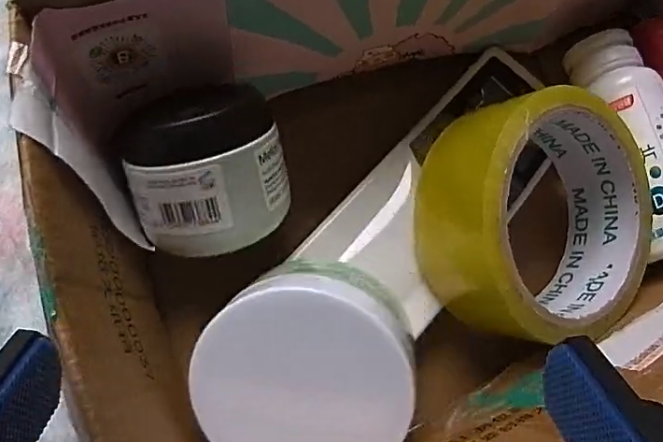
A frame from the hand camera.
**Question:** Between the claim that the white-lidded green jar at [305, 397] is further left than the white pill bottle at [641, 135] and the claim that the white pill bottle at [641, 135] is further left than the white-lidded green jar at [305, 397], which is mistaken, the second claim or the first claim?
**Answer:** the second claim

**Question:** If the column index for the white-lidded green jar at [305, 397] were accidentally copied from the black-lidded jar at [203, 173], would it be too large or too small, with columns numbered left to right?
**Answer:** too small

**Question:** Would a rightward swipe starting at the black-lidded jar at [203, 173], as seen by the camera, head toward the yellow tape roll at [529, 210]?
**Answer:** yes

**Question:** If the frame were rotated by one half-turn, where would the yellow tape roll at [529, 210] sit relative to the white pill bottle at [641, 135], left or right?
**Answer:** right

